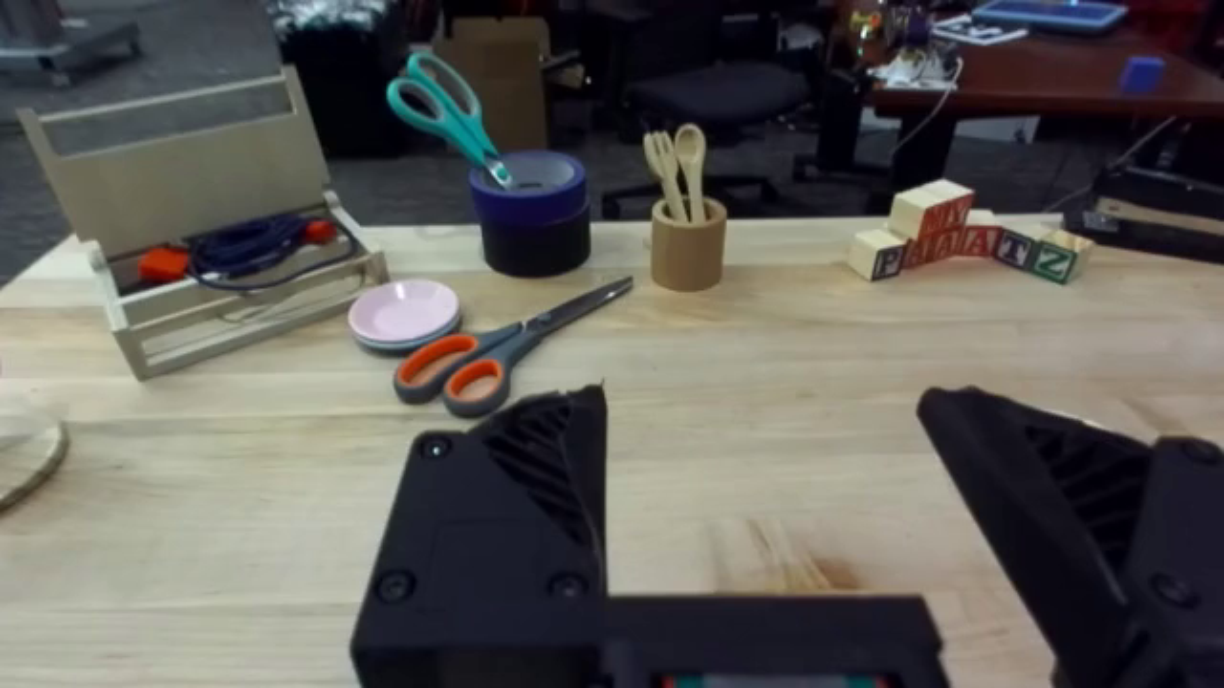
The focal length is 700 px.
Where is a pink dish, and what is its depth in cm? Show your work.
Location: (402, 312)
Edges: (348, 319), (458, 302)
Apparent span = √((458 − 348)² + (319 − 302)²) = 111 px
True span ≈ 7.9 cm
Depth = focal length × true span / apparent span = 700 × 7.9 / 111 = 49.8 cm
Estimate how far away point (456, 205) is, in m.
2.738
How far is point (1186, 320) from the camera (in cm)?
51.8
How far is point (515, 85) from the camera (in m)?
2.933
